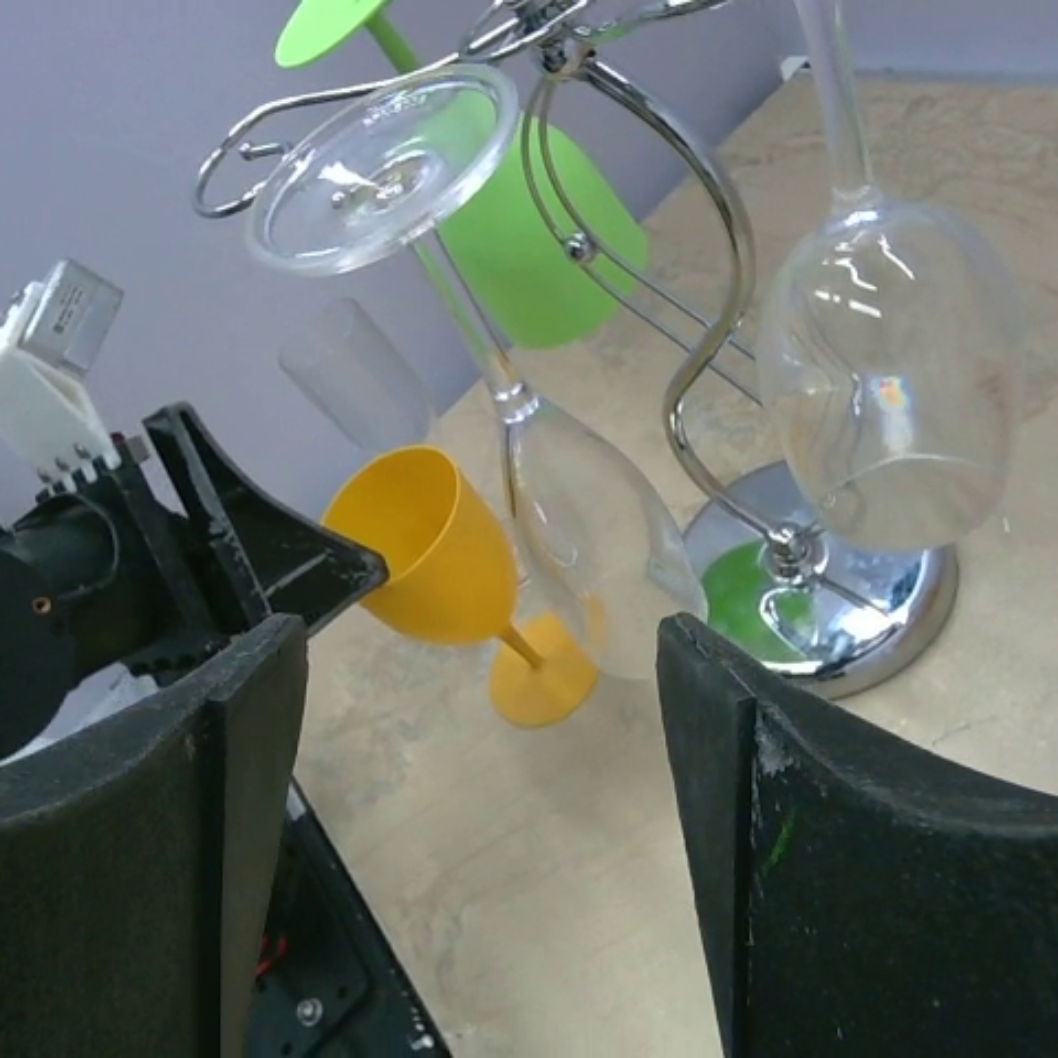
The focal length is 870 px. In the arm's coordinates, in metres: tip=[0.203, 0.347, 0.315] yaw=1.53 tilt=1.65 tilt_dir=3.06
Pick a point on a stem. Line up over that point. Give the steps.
Stem: pixel (854, 170)
Going straight down, the gripper lands at: (867, 1036)
Offset right in the image: about 0.093 m
Offset up in the image: about 0.120 m
Image right, in the arm's axes = (cos(yaw), sin(yaw)) = (cos(1.53), sin(1.53)) = (0.041, 0.999)
Image up, in the arm's axes = (-sin(yaw), cos(yaw)) = (-0.999, 0.041)
Move = offset right * image right + offset up * image up = 0.093 * (0.041, 0.999) + 0.120 * (-0.999, 0.041) = (-0.116, 0.098) m
Target = tip + move = (0.203, 0.347) + (-0.116, 0.098) = (0.087, 0.445) m
Length of the move = sqrt((-0.116)^2 + 0.098^2) = 0.152 m
Lined up before moving (within 0.02 m)? 0.152 >= 0.02, so no
